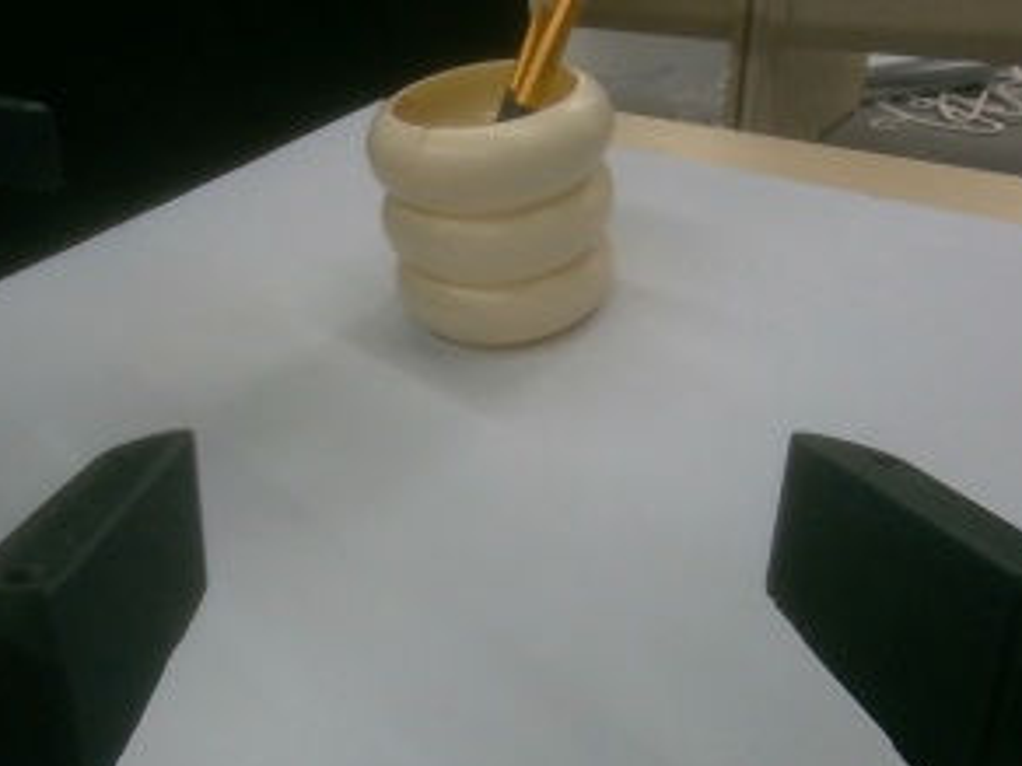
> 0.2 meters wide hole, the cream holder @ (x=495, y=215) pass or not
Yes
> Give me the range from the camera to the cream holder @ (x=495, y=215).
30.2 centimeters
